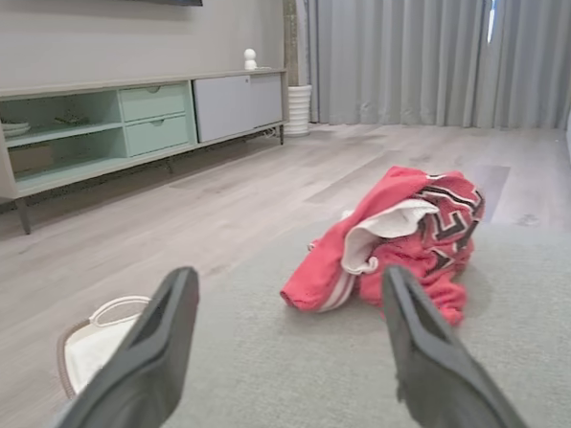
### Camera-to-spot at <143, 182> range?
2.4 m.

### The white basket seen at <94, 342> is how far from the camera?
0.8 m.

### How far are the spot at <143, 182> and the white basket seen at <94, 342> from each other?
1.7 m.

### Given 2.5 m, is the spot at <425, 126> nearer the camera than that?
No.

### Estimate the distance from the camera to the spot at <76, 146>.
2.1 m.

